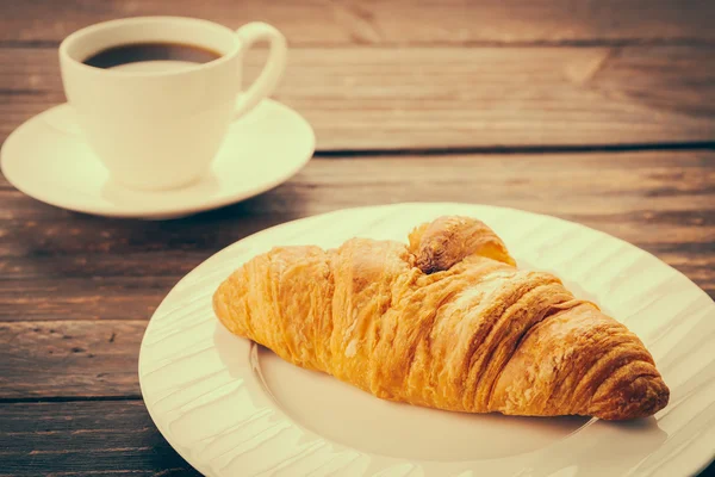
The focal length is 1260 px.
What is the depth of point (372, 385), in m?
0.438
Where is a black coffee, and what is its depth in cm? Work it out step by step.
Location: (150, 54)
Opposite edges: (82, 61), (218, 53)
Apparent span = sqrt((218 - 82)^2 + (61 - 53)^2) = 136 px
Physical span: about 6.3 cm
Distance = focal length * physical span / apparent span = 1260 * 6.3 / 136 = 58.4 cm
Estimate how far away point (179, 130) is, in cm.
55.4
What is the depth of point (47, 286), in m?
0.516
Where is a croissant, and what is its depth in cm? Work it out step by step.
Location: (442, 327)
Opposite edges: (221, 284), (660, 377)
Apparent span = sqrt((660 - 221)^2 + (377 - 284)^2) = 449 px
Physical span: about 15.7 cm
Distance = focal length * physical span / apparent span = 1260 * 15.7 / 449 = 44.1 cm
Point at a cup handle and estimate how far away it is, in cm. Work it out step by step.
Location: (269, 67)
Opposite edges: (252, 109), (268, 25)
Apparent span = sqrt((268 - 252)^2 + (109 - 25)^2) = 86 px
Physical span: about 4.1 cm
Distance = focal length * physical span / apparent span = 1260 * 4.1 / 86 = 60.1 cm
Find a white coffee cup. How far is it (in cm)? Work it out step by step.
Location: (165, 100)
Opposite edges: (79, 122), (284, 62)
Apparent span = sqrt((284 - 79)^2 + (122 - 62)^2) = 214 px
Physical span: about 9.4 cm
Distance = focal length * physical span / apparent span = 1260 * 9.4 / 214 = 55.3 cm
